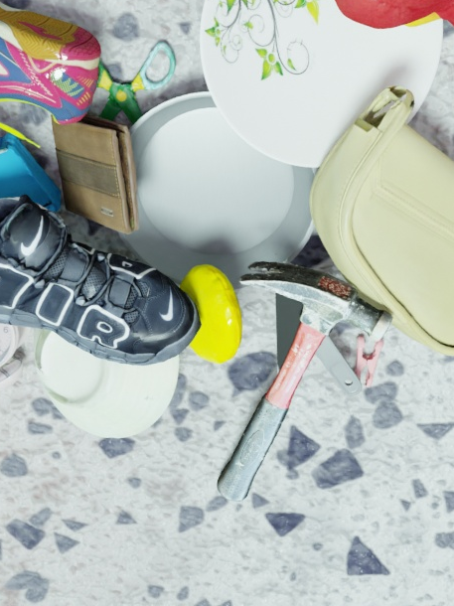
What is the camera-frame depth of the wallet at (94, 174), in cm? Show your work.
Opposite edges: (88, 116), (105, 227)
True span across the view ≈ 10.4 cm
Span in pixels = sqrt((105 - 88)^2 + (227 - 116)^2) = 112 px
Focal length ≈ 910 px
Distance from the camera = focal length * true span / span in pixels = 910 * 10.4 / 112 = 84.5 cm
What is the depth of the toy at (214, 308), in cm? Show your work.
Opposite edges: (205, 264), (220, 364)
True span across the view ≈ 9.5 cm
Span in pixels = sqrt((220 - 205)^2 + (364 - 264)^2) = 101 px
Distance from the camera = focal length * true span / span in pixels = 910 * 9.5 / 101 = 85.6 cm
